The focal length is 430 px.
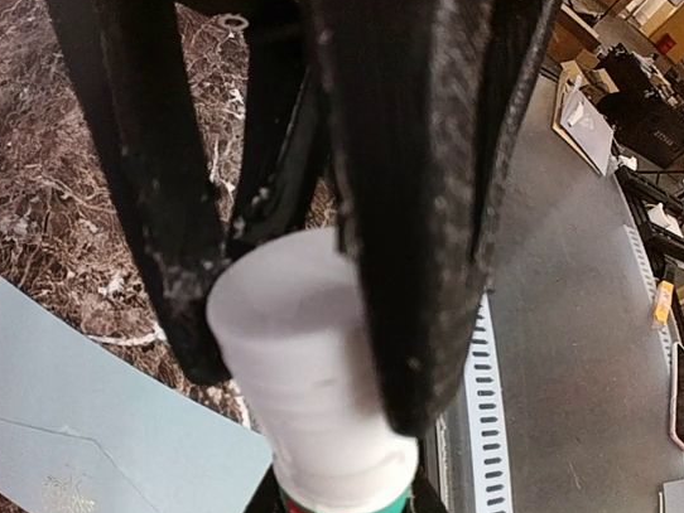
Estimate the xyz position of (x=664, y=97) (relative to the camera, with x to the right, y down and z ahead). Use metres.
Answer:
(2.449, -1.182, 2.497)

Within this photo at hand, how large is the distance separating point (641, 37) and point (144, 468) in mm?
5792

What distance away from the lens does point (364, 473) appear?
54 mm

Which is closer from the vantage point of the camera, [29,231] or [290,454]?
[290,454]

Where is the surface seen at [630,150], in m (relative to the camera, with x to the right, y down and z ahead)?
(2.336, -0.840, 2.902)

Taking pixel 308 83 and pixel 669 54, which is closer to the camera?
pixel 308 83

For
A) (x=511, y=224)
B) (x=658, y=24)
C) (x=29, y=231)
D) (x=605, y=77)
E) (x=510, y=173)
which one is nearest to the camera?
(x=29, y=231)

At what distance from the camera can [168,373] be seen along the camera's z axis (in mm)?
238

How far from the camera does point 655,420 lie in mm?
398

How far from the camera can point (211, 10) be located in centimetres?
6.6

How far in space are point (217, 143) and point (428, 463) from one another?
0.289m

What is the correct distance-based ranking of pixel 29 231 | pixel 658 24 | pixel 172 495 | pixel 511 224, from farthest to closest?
pixel 658 24
pixel 511 224
pixel 29 231
pixel 172 495

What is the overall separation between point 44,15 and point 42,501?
1.398 feet

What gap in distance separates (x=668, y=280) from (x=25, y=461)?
2.484 feet

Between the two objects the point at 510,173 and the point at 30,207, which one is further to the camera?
the point at 510,173

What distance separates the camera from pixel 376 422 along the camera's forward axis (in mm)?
49

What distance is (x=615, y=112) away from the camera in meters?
2.754

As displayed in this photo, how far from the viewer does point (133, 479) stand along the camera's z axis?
19.8 cm

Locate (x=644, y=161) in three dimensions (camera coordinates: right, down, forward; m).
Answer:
(2.475, -0.756, 2.894)

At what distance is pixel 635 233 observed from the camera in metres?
0.567

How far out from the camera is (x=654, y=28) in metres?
3.563

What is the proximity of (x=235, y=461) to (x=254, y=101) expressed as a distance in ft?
0.718

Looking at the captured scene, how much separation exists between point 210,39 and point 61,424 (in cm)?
36.8
